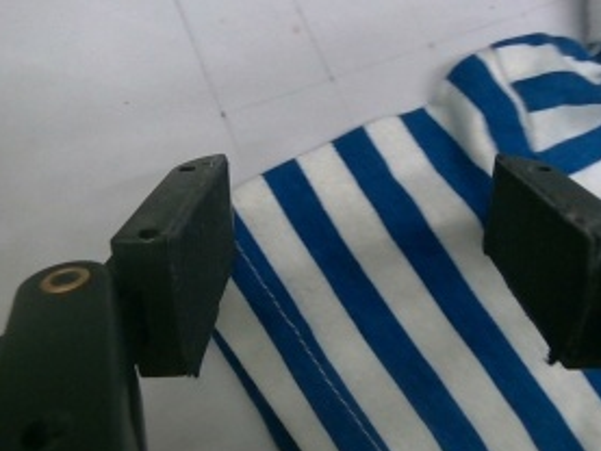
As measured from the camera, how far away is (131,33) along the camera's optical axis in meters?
0.129

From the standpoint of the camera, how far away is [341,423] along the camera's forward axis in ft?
0.355

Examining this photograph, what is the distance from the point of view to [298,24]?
13.0 centimetres

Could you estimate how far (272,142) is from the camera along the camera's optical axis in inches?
4.83

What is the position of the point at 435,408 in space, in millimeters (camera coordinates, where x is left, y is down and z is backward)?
(-32, 43, -108)

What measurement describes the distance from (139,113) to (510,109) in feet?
0.307

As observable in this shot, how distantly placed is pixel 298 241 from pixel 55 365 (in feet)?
0.217

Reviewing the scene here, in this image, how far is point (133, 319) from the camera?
0.078 m

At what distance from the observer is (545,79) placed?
0.370 ft

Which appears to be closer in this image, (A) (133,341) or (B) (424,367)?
(A) (133,341)

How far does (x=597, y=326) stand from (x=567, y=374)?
0.143 feet

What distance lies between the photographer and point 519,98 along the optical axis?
4.41 inches

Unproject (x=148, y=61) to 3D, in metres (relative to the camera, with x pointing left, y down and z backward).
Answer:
(0.040, -0.043, -0.127)

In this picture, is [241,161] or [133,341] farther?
[241,161]

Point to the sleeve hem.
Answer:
[274,361]

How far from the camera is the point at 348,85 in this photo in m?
0.126

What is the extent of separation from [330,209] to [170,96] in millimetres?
51
